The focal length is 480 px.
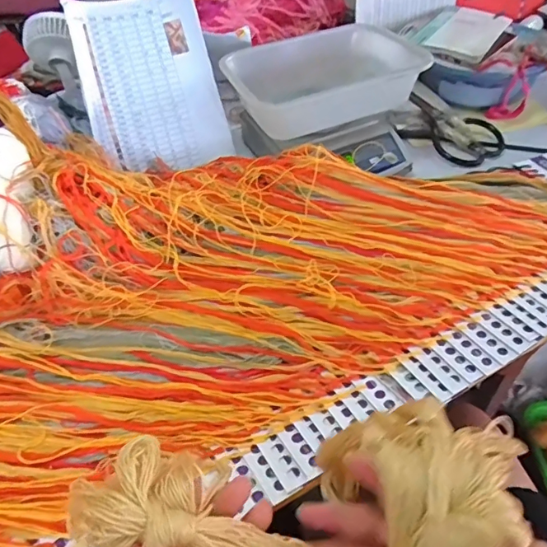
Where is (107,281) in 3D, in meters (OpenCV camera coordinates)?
(-0.191, 0.009, 0.554)

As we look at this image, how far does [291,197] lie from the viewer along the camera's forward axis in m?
0.635

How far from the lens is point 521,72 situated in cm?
73.3

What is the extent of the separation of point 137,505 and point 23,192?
41.4 centimetres

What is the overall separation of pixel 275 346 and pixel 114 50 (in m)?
0.471

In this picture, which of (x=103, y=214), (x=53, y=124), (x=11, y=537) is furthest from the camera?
(x=53, y=124)

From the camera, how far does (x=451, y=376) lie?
484 mm

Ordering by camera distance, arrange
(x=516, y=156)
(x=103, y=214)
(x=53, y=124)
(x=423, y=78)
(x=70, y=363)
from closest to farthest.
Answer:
(x=70, y=363), (x=103, y=214), (x=53, y=124), (x=516, y=156), (x=423, y=78)

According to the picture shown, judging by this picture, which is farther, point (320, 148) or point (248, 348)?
point (320, 148)

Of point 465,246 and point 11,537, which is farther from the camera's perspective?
point 465,246

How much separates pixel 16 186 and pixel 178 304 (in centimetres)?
22.0

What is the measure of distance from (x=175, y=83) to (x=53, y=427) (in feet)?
1.603

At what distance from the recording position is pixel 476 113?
0.814 m

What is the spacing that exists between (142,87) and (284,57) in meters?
0.231

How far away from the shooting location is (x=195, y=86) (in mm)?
699

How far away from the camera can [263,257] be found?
0.585 m

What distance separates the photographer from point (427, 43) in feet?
2.574

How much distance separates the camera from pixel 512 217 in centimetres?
60.8

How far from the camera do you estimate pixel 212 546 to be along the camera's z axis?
0.247m

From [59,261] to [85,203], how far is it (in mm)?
73

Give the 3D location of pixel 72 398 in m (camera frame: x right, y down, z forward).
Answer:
(-0.198, 0.123, 0.474)

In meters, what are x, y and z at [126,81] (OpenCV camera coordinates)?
(-0.208, -0.272, 0.680)

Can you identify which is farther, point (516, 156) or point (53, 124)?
point (516, 156)
